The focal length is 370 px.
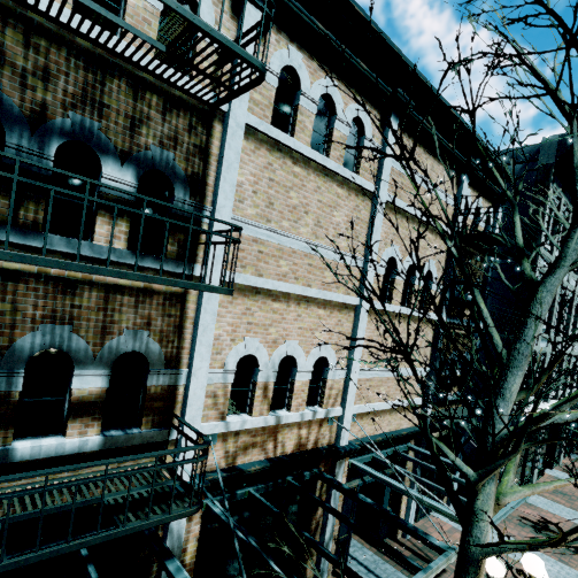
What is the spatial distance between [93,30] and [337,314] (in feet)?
19.8

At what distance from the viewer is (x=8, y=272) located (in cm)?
395

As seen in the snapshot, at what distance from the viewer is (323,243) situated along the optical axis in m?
7.47

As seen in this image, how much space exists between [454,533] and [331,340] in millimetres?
8725

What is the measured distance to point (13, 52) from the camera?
3908mm

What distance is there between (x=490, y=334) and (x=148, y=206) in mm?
4571

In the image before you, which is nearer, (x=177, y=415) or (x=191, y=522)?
(x=177, y=415)

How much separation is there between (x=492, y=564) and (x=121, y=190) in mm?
6386

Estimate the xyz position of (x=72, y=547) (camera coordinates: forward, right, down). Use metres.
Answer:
(3.28, -2.07, 2.47)

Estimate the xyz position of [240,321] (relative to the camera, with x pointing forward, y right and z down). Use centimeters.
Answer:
(619, -84, 55)

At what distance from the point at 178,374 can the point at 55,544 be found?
2.58m

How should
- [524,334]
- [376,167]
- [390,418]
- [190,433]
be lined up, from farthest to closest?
[390,418] > [376,167] > [190,433] > [524,334]

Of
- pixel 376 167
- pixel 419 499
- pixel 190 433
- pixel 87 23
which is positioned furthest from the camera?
pixel 376 167

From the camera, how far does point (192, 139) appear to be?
17.7ft

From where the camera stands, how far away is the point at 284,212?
669 cm

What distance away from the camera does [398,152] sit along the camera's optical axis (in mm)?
9009

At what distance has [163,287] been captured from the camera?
5209 mm

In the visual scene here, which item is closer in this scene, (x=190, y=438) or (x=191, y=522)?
(x=190, y=438)

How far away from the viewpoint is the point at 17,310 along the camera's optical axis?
158 inches

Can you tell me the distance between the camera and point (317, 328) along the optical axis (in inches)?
297

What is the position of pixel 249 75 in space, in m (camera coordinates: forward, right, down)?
(4.63, -0.49, -2.60)

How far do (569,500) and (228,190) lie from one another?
1927cm
